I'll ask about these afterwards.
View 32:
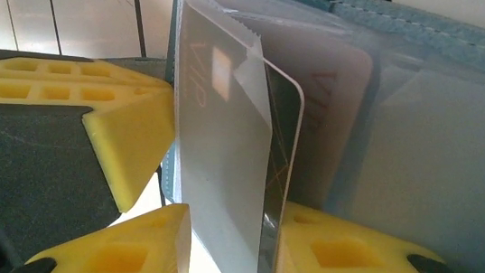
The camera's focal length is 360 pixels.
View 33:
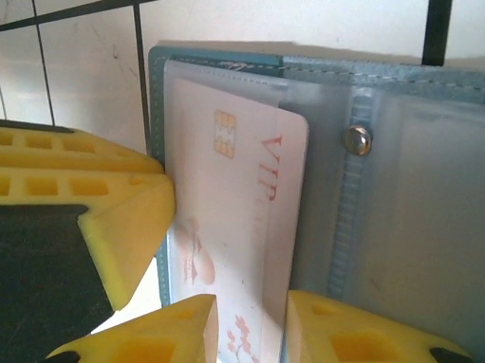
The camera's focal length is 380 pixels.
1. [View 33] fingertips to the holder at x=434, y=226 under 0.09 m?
yes
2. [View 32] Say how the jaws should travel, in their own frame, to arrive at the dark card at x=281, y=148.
right 0.012 m, up 0.023 m, back 0.000 m
